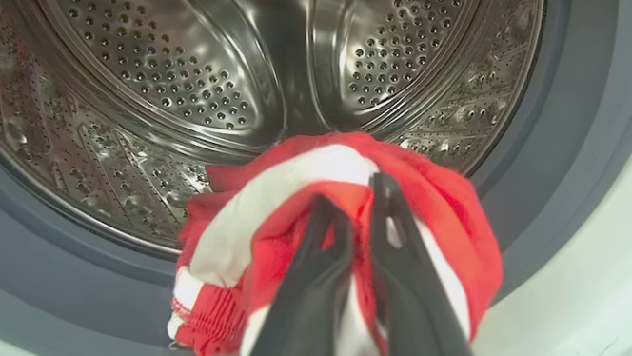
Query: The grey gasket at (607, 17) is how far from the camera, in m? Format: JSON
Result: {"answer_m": 0.164}
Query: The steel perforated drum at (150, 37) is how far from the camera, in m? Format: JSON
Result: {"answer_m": 0.517}
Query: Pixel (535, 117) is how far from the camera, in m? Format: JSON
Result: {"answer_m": 0.221}
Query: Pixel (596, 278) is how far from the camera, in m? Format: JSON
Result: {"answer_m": 0.244}
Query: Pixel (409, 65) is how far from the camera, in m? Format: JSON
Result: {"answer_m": 0.546}
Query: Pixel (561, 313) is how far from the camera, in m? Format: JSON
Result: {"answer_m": 0.259}
